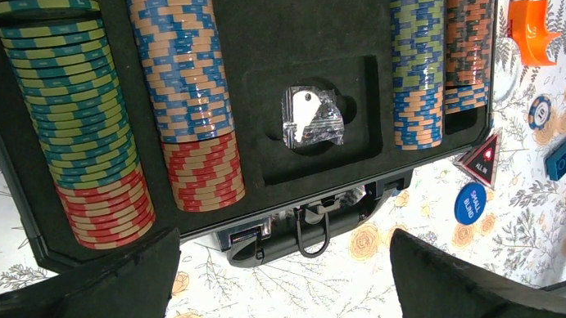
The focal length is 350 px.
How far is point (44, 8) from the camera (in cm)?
13.4
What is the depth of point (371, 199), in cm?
28.3
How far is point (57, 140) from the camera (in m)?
0.150
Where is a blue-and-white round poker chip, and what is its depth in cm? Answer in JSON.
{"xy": [539, 113], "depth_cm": 41.2}
